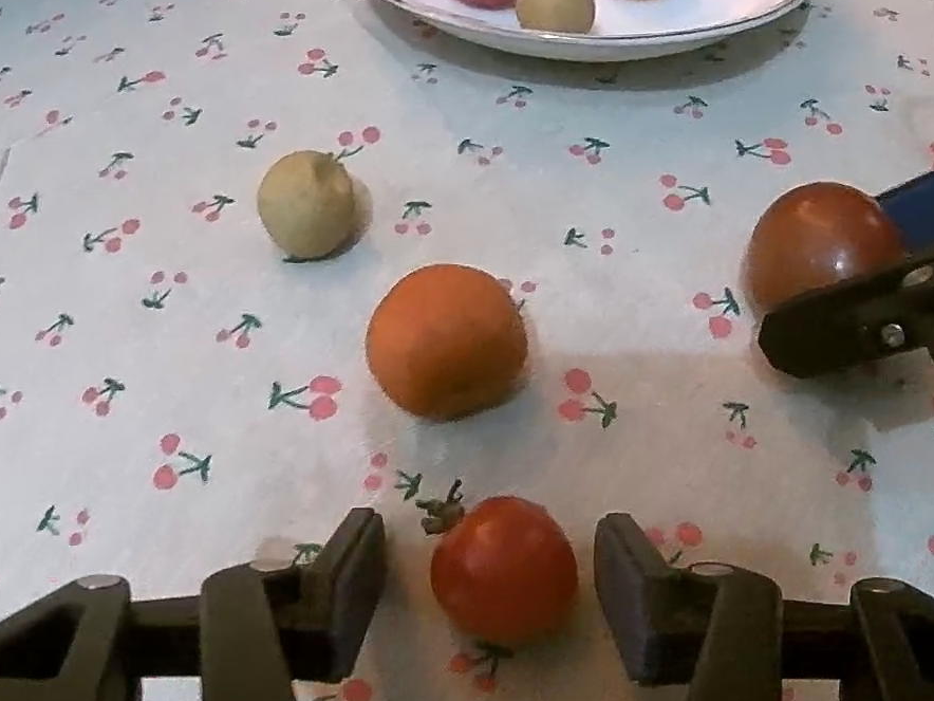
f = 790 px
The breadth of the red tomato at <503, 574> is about 2.6 centimeters.
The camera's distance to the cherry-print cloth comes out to 19.1 centimeters.
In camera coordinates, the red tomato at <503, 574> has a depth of 13.4 centimeters.
